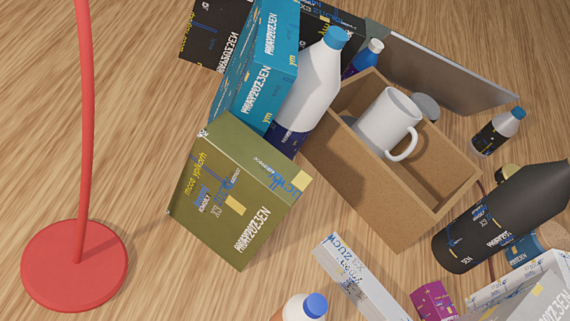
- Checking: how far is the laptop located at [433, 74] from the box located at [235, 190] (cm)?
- approximately 64.1 cm
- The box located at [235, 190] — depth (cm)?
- approximately 62.8 cm
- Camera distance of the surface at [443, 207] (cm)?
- approximately 81.6 cm
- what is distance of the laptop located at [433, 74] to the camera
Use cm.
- approximately 107.9 cm
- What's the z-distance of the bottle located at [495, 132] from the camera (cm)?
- approximately 109.6 cm
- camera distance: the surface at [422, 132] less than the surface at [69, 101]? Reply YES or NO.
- NO
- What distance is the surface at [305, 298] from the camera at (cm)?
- approximately 63.3 cm
